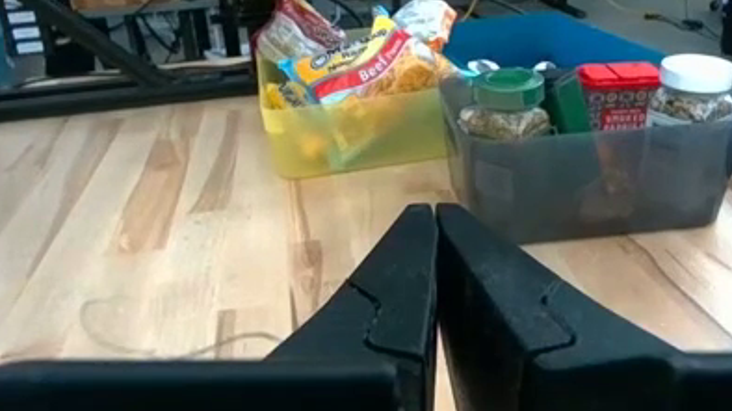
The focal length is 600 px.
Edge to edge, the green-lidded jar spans 0.054 metres.
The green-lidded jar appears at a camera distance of 0.380 metres.
